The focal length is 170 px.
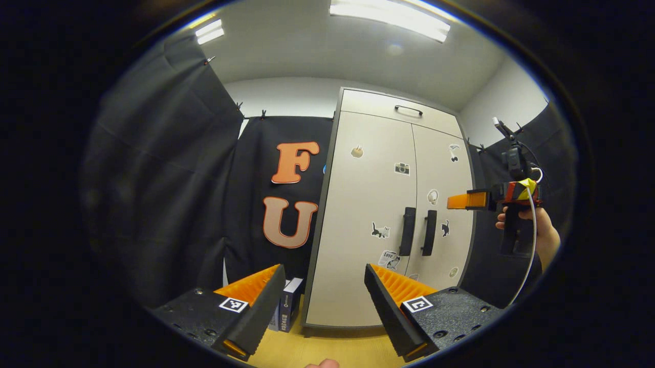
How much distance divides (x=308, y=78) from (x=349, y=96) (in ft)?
6.219

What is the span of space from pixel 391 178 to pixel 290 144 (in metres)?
0.763

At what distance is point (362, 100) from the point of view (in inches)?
20.57

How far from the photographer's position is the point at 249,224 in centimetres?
91.8

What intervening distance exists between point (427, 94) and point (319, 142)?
2.064m

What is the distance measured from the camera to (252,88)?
5.886 feet

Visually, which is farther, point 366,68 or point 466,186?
point 366,68

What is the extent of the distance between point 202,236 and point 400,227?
917mm

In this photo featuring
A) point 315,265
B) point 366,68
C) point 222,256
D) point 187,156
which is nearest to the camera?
point 315,265

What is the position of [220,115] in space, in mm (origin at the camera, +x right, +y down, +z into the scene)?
(-637, -491, 750)

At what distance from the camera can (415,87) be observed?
163.3cm

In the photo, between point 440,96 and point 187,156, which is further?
point 440,96

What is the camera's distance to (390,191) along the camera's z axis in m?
0.426

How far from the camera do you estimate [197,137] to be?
0.604m

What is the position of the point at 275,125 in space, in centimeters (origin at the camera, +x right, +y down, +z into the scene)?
(-36.9, -50.7, 107.7)

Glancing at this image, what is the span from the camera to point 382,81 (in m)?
1.701

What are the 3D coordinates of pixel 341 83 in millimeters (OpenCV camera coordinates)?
(201, -1588, 1802)

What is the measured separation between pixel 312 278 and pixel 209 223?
716 mm

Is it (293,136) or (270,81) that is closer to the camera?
(293,136)

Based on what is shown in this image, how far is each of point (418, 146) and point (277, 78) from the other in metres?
2.365

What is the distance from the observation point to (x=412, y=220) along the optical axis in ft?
1.213

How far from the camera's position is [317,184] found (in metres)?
0.931

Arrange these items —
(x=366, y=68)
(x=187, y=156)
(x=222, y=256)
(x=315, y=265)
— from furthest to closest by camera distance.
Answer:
(x=366, y=68), (x=222, y=256), (x=187, y=156), (x=315, y=265)
